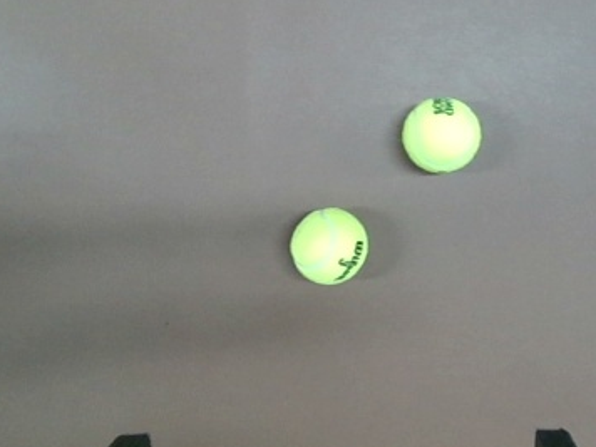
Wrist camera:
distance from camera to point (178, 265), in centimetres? about 63.8 cm
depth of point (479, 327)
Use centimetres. about 61.3 cm
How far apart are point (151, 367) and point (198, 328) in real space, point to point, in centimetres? about 6.1 cm
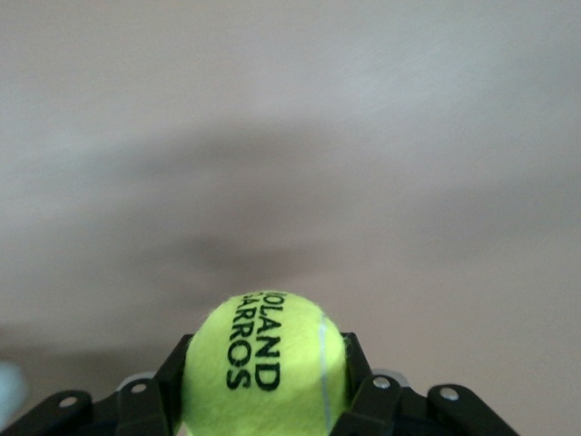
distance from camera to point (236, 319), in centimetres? about 12.8 cm
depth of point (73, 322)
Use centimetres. about 33.4 cm
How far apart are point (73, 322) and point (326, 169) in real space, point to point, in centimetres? about 27.9 cm
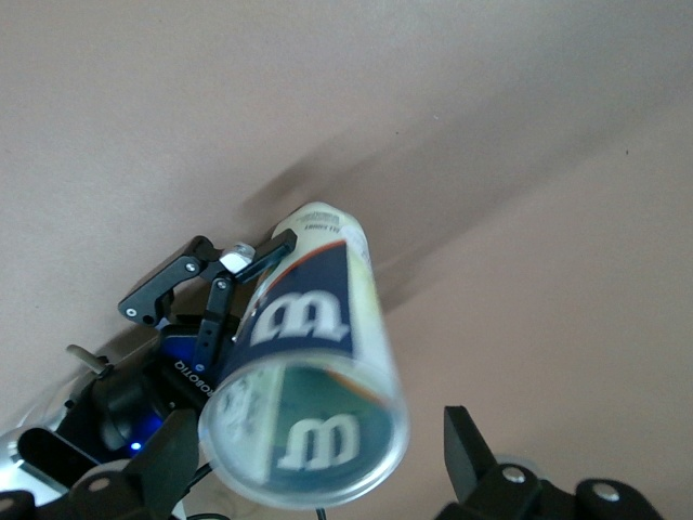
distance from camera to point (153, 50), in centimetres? about 28.1 cm
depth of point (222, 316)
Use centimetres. about 25.0 cm
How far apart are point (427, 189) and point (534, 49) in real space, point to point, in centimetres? about 12.0 cm
